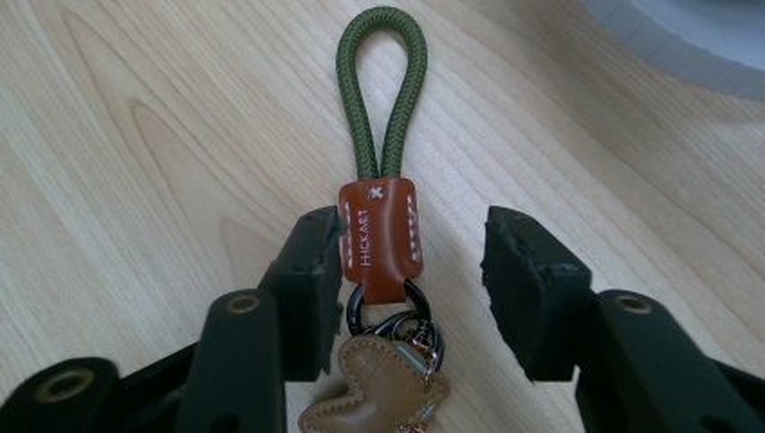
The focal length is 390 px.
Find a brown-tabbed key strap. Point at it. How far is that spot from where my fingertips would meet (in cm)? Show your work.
Where the fingertips would meet: at (412, 239), depth ~ 11.2 cm
Brown-tabbed key strap: at (379, 237), depth ~ 12.2 cm
Forward = object depth - fingertip depth = 12.2 - 11.2 = 1.0 cm
Right of the fingertips ~ -0.9 cm
Down from the fingertips ~ 0.0 cm
Straight-line distance = sqrt(forward**2 + right**2 + down**2) = sqrt(1.0**2 + (-0.9)**2 + 0.0**2) = 1.3 cm
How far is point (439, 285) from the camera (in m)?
0.132
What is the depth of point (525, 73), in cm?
14.1
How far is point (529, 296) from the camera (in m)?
0.076
